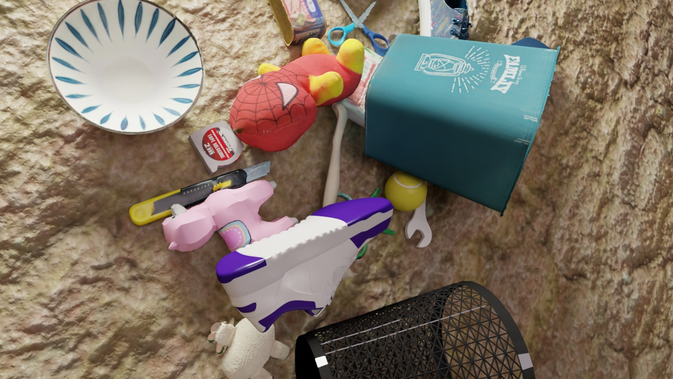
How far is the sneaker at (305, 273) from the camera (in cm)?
60.8
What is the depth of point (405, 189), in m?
0.719
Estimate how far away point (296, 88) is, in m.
0.627
